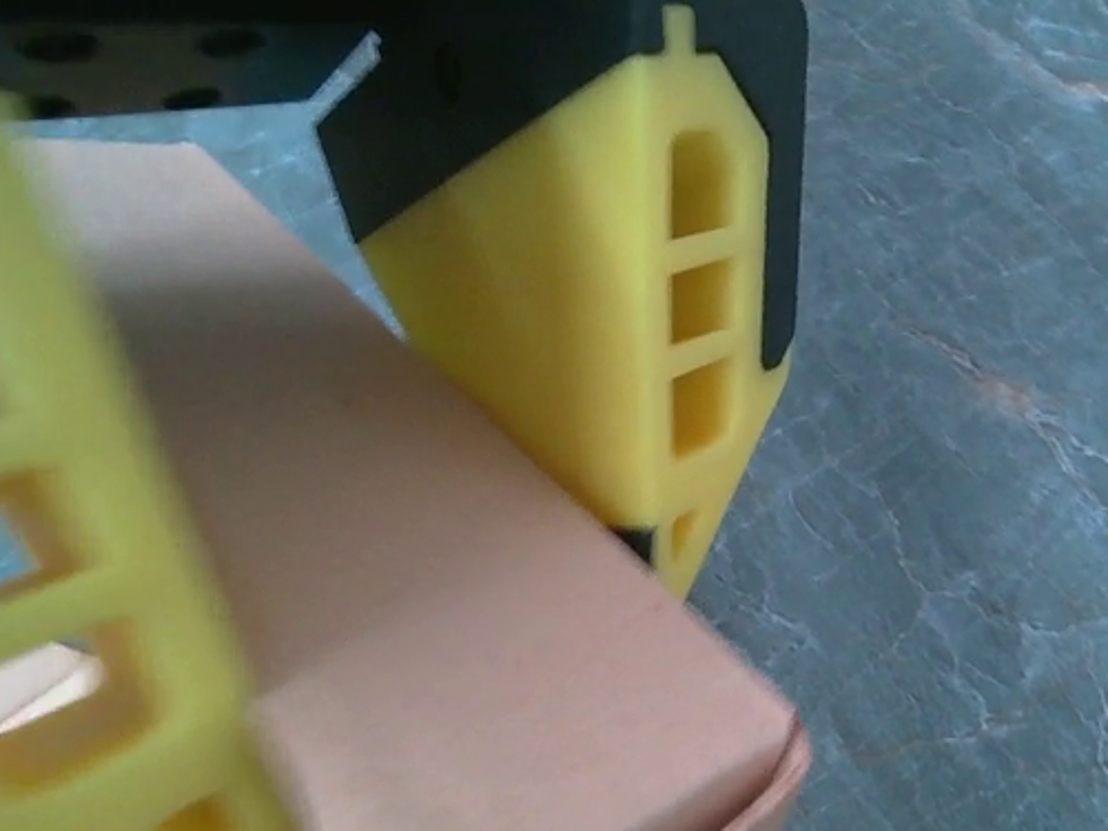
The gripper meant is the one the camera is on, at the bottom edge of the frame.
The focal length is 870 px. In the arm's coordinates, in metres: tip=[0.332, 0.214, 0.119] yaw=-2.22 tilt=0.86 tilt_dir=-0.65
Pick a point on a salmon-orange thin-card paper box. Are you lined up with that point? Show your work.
Salmon-orange thin-card paper box: at (535, 774)
Spot straight below the gripper: (688, 826)
Offset right in the picture ≈ -0.011 m
Offset up in the picture ≈ 0.002 m
Picture right, in the arm's axes = (cos(yaw), sin(yaw)) = (cos(-2.22), sin(-2.22)) = (-0.605, -0.797)
Picture up, in the arm's axes = (-sin(yaw), cos(yaw)) = (0.797, -0.605)
Move = offset right · picture right + offset up · picture up = -0.011 · (-0.605, -0.797) + 0.002 · (0.797, -0.605) = (0.008, 0.008) m
New position = tip + move = (0.332, 0.214) + (0.008, 0.008) = (0.340, 0.222) m
Length of the move = √(0.008² + 0.008²) = 0.011 m
Lined up (within 0.02 m)? 0.011 < 0.02, so yes
